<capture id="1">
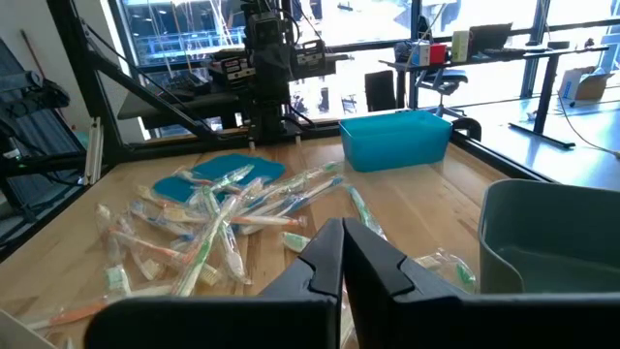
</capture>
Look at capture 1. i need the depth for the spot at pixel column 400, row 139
Estimated at 1.8 feet.
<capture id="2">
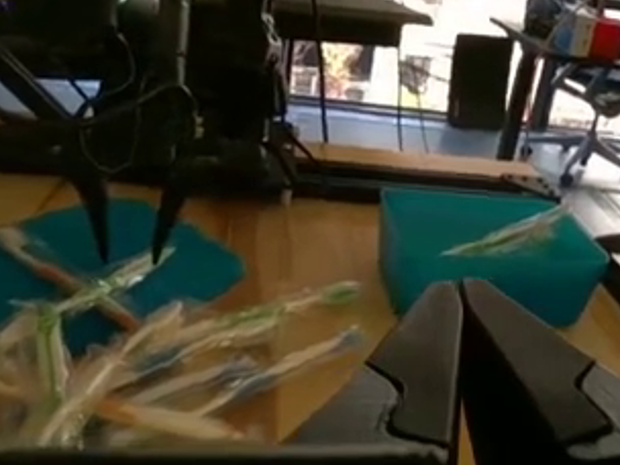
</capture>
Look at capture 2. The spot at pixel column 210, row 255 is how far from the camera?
It's 2.0 feet away.
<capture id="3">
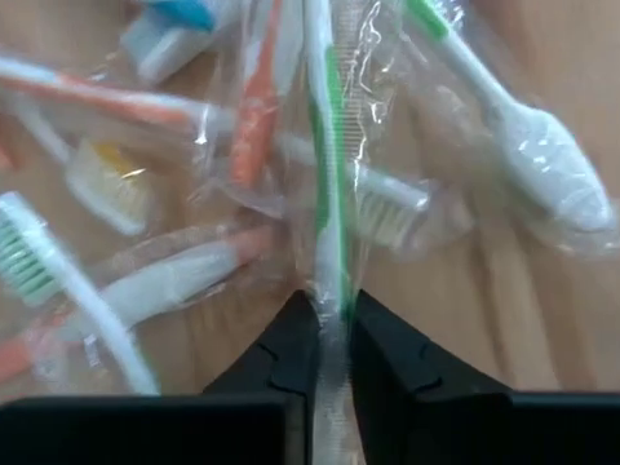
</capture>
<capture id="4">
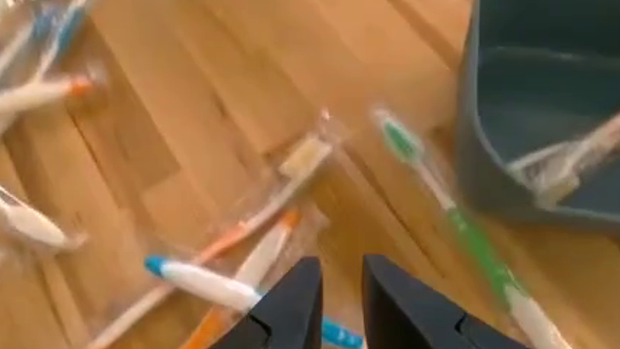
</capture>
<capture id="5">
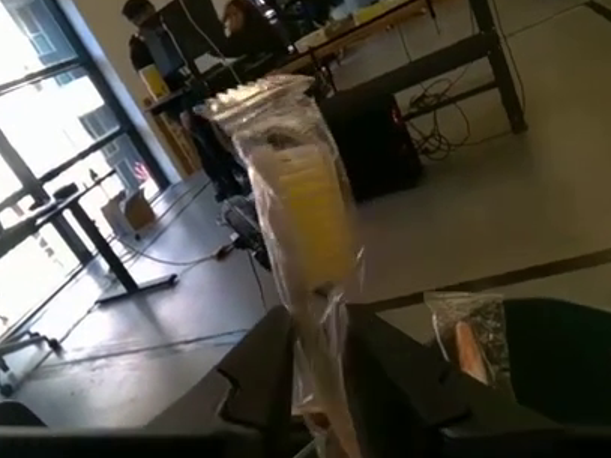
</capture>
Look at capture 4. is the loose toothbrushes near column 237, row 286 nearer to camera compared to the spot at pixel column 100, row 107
Yes
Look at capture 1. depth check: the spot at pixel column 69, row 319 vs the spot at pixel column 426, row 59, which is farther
The more distant is the spot at pixel column 426, row 59.
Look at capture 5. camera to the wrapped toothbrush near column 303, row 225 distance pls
Around 0.3 feet.
